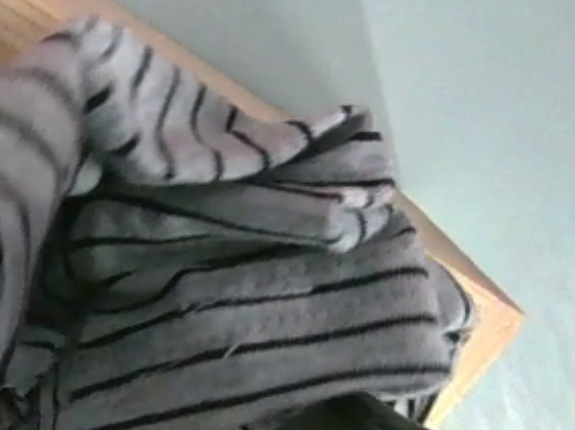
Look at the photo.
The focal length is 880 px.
- hey which is further back, the spot at pixel (285, 11) or the spot at pixel (110, 195)
- The spot at pixel (285, 11)
- I want to know how far the spot at pixel (181, 169) is from the camera.
- 4.6 inches
- Is the spot at pixel (513, 29) less than 16 inches out from the lens? Reply YES or NO.
- YES
- The spot at pixel (334, 349) vs the spot at pixel (236, 57), which is nearer the lens?
- The spot at pixel (334, 349)
- What's the distance from my viewpoint to the spot at pixel (90, 248)?
- 4.7 inches
